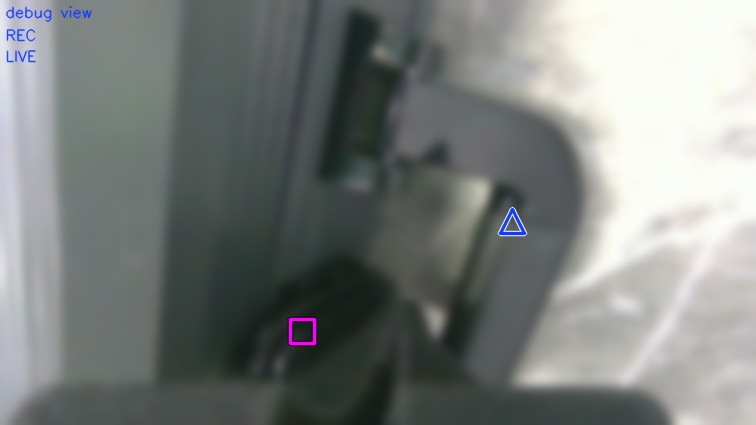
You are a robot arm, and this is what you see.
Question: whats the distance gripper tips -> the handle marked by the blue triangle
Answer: approximately 2.0 in

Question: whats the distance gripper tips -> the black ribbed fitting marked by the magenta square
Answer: approximately 1.8 in

